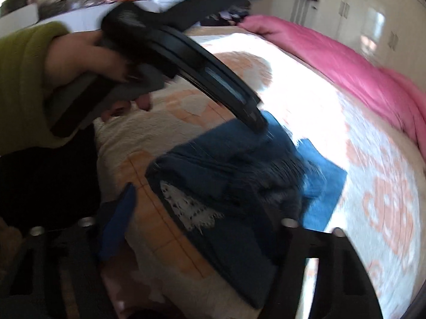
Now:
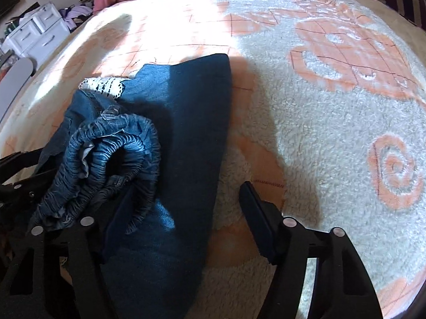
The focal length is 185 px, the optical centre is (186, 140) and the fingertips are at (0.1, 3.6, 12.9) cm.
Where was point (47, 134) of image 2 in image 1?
[201, 107]
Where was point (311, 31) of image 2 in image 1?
[379, 186]
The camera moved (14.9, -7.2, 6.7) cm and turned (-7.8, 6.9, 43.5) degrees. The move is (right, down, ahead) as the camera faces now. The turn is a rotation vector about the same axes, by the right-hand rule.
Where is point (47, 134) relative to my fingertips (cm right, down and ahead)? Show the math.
Match in image 1: (201, 107)
Lens distortion: too large to triangulate
Depth by eye ≈ 23.2 cm
Right of the camera ≈ -22.0 cm
Down from the camera ≈ -0.8 cm
Offset = (right, down, depth) − fingertips = (-22.0, -0.8, 23.2) − (0.1, 3.6, 12.9) = (-22.1, -4.4, 10.3) cm
Between the fingers? no
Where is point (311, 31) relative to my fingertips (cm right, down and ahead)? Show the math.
Match in image 1: (379, 186)
Lens distortion: too large to triangulate
Depth by eye ≈ 18.1 cm
Right of the camera ≈ 17.4 cm
Down from the camera ≈ -15.2 cm
Offset = (right, down, depth) − fingertips = (17.4, -15.2, 18.1) − (0.1, 3.6, 12.9) = (17.3, -18.8, 5.2) cm
Between the fingers? no
